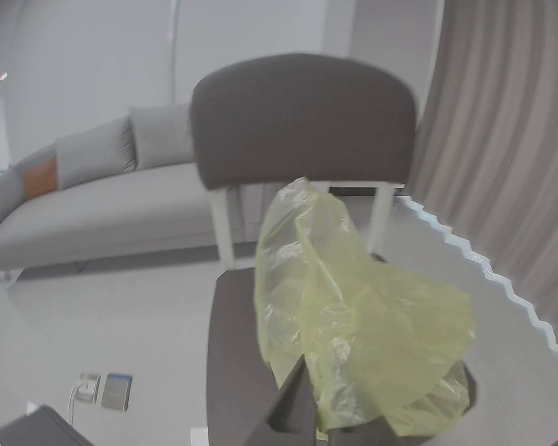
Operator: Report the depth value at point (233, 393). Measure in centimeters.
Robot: 20.0 centimeters
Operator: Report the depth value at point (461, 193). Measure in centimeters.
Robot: 113.4 centimeters
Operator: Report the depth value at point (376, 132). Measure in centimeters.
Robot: 30.3 centimeters
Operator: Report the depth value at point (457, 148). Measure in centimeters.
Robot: 114.1 centimeters
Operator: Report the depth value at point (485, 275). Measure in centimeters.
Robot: 86.4 centimeters
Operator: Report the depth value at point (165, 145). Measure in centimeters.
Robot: 115.3 centimeters
